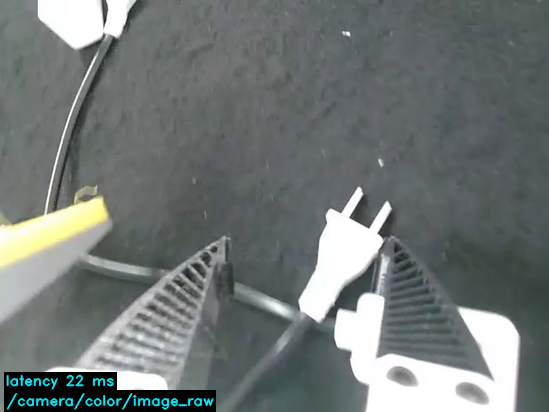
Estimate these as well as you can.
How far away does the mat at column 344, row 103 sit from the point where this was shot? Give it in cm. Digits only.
17.1
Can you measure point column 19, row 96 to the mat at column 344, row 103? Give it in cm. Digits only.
19.0
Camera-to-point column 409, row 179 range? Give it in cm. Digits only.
15.7
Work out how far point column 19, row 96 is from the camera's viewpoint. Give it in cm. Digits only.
22.9
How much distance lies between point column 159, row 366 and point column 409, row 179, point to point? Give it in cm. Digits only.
11.8
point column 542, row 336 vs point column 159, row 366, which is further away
point column 542, row 336
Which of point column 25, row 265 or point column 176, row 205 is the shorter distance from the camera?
point column 25, row 265
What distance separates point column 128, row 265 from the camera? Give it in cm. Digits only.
18.5
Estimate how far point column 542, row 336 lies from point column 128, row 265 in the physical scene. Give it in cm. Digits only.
16.9
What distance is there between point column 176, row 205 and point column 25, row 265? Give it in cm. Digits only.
7.4
